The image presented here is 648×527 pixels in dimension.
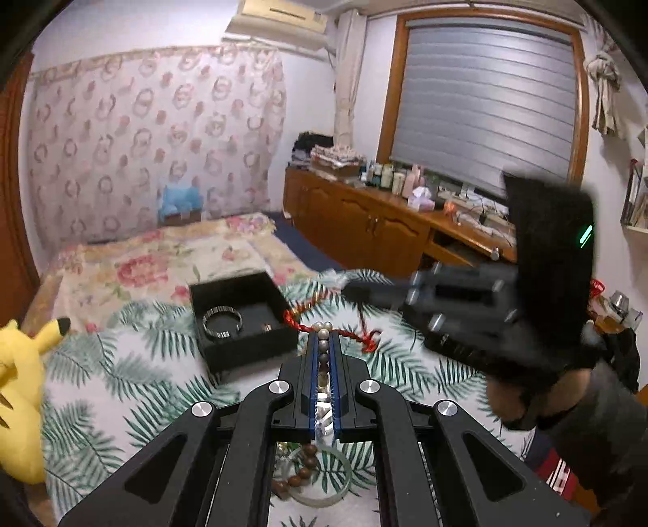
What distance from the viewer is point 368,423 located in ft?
0.222

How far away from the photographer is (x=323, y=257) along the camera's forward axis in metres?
1.205

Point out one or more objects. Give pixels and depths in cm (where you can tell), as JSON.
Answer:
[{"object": "red cord", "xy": [300, 322]}, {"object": "bed", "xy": [121, 365], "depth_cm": 24.1}, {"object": "box", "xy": [243, 320], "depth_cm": 36.6}, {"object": "bead string", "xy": [323, 352]}]

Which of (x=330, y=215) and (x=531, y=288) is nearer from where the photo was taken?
(x=531, y=288)

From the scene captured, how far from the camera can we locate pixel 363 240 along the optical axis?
5.352 ft

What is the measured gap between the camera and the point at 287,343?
31.9 centimetres

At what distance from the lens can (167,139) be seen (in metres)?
1.418

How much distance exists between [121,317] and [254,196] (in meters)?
1.791

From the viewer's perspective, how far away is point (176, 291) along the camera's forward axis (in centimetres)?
80.9

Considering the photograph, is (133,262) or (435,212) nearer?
(133,262)

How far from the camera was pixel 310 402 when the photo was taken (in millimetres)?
77

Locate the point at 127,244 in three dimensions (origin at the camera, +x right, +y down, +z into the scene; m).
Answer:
(-1.046, -0.168, 1.017)

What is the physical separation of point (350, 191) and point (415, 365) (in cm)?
147.1

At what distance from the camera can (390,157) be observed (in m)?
1.833

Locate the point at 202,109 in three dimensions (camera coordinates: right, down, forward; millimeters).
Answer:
(-944, -1300, 1452)

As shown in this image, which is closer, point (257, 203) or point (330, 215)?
point (330, 215)

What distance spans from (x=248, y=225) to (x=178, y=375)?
4.038 feet

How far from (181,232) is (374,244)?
3.799ft
